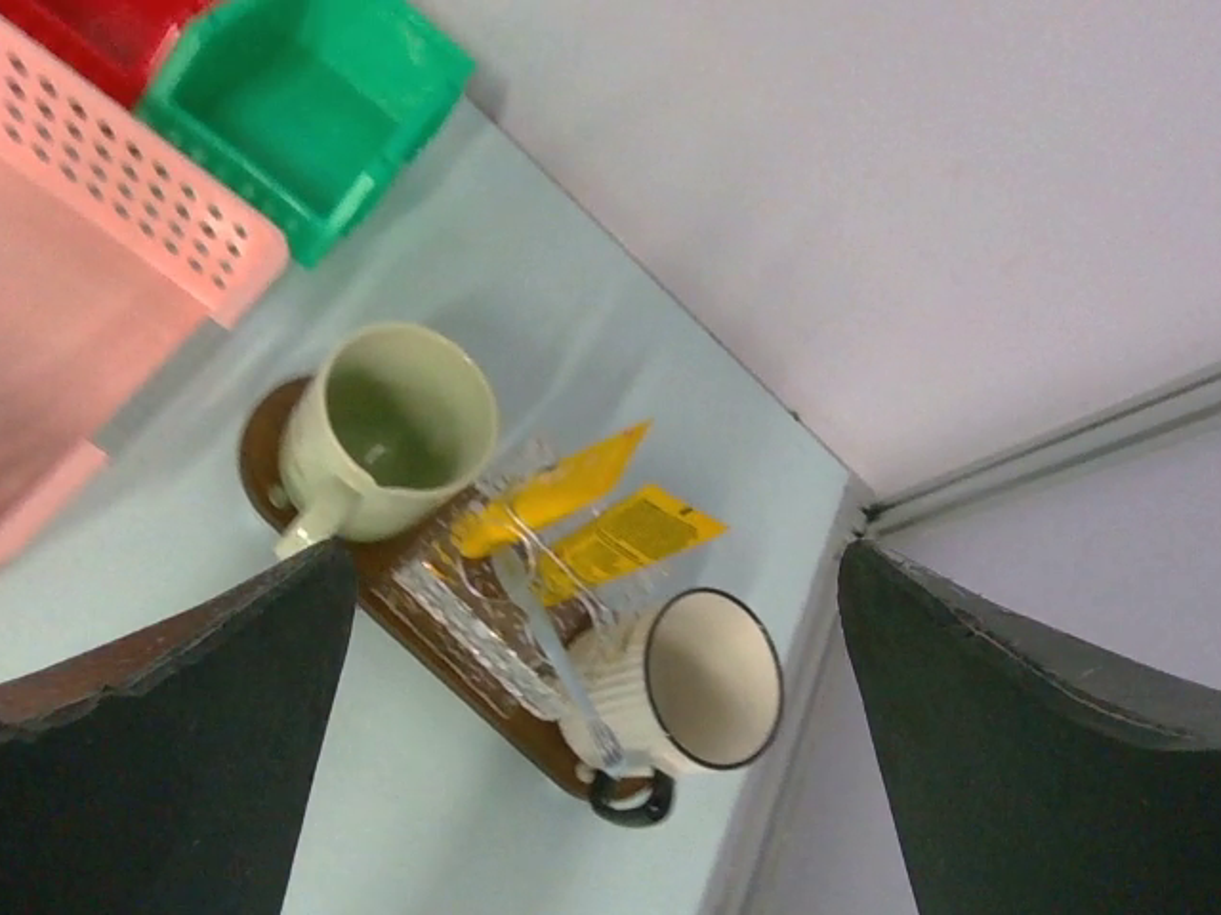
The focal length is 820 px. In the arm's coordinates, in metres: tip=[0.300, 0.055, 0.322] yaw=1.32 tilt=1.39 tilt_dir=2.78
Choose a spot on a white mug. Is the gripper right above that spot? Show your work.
White mug: at (390, 437)
Where the gripper would land: (260, 755)
Error right in the picture ≈ 0.031 m
Error up in the picture ≈ 0.162 m
Picture right, in the arm's axes = (cos(yaw), sin(yaw)) = (cos(1.32), sin(1.32)) = (0.248, 0.969)
Picture up, in the arm's axes = (-sin(yaw), cos(yaw)) = (-0.969, 0.248)
Move = error right × picture right + error up × picture up = 0.031 × (0.248, 0.969) + 0.162 × (-0.969, 0.248) = (-0.149, 0.070) m
Target = tip + move = (0.300, 0.055) + (-0.149, 0.070) = (0.151, 0.125) m
Length of the move = √((-0.149)² + 0.070²) = 0.165 m
Lined up (within 0.02 m)? 0.165 ≥ 0.02, so no
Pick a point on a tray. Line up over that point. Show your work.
Tray: at (20, 248)
Where the gripper would land: (260, 755)
Error right in the picture ≈ -0.161 m
Error up in the picture ≈ 0.231 m
Picture right, in the arm's axes = (cos(yaw), sin(yaw)) = (cos(1.32), sin(1.32)) = (0.248, 0.969)
Picture up, in the arm's axes = (-sin(yaw), cos(yaw)) = (-0.969, 0.248)
Move = error right × picture right + error up × picture up = -0.161 × (0.248, 0.969) + 0.231 × (-0.969, 0.248) = (-0.264, -0.099) m
Target = tip + move = (0.300, 0.055) + (-0.264, -0.099) = (0.036, -0.044) m
Length of the move = √((-0.264)² + (-0.099)²) = 0.282 m
Lined up to begin with (within 0.02 m)? 0.282 ≥ 0.02, so no
